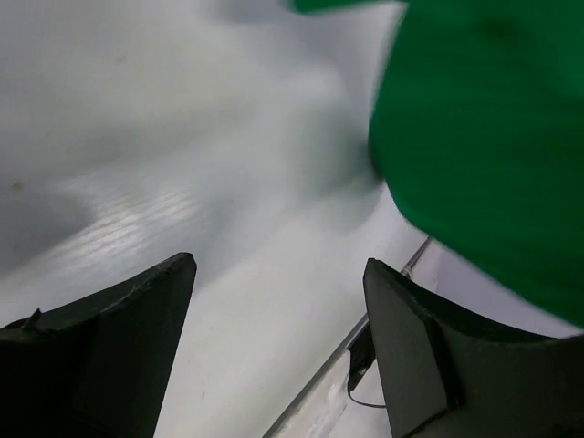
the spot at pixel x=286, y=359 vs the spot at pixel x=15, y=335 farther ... spot at pixel x=286, y=359
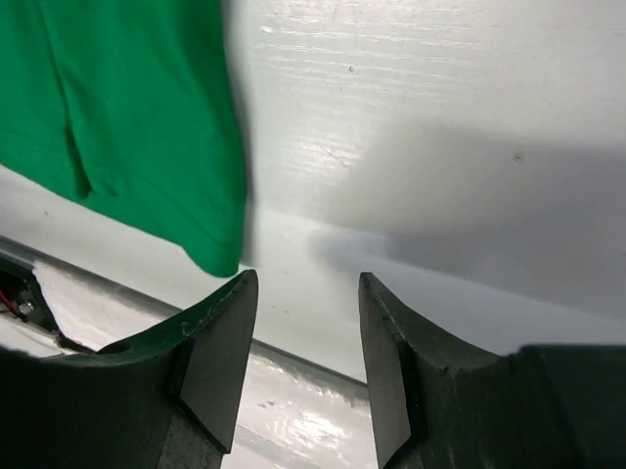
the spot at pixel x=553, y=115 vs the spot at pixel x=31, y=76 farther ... spot at pixel x=31, y=76
